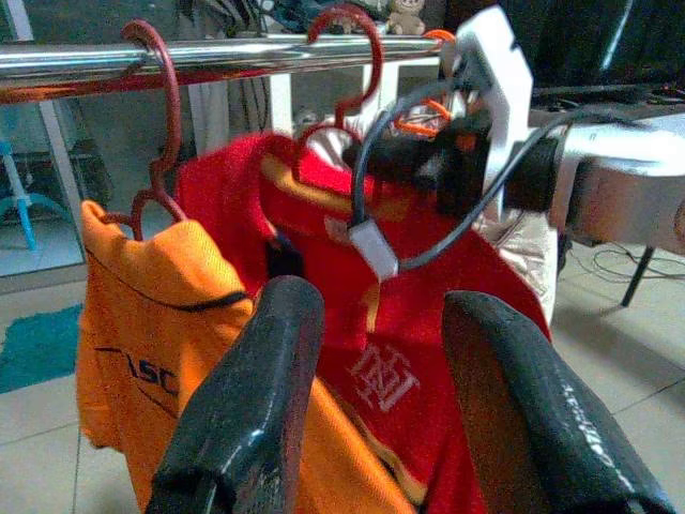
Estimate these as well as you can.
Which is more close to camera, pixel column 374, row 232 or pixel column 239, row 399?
Pixel column 239, row 399
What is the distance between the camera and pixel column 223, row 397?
About 6.2 centimeters
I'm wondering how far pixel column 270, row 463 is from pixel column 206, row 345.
About 19.9 centimeters
